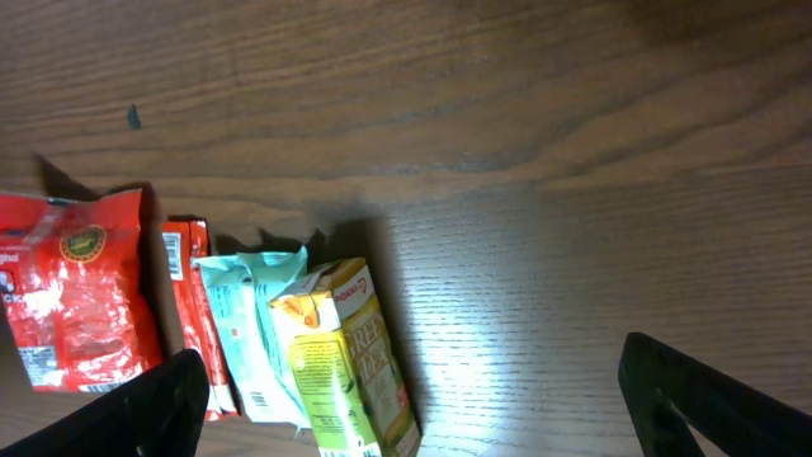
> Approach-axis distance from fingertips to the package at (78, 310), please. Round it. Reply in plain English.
Approx. 16 centimeters.
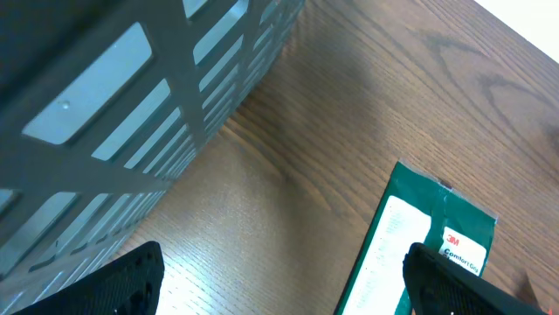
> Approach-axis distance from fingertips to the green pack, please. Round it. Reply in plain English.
Approx. 18 centimeters.
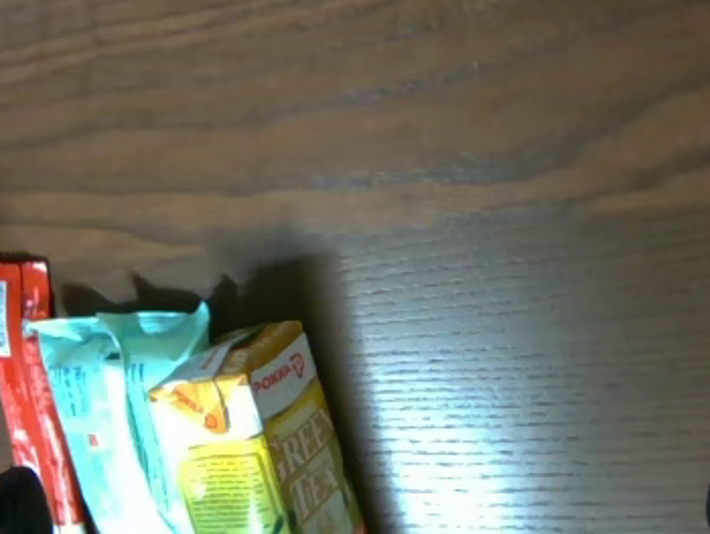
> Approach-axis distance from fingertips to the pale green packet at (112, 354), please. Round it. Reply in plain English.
Approx. 14 centimeters.
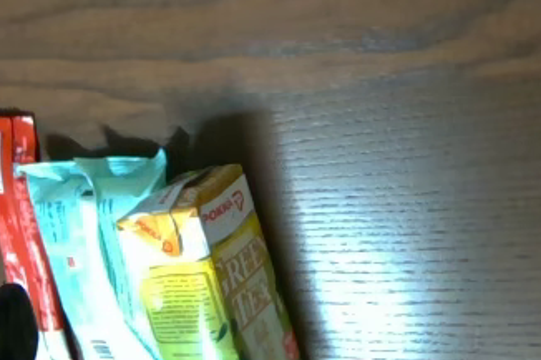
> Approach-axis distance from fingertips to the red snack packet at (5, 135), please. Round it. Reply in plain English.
Approx. 18 centimeters.
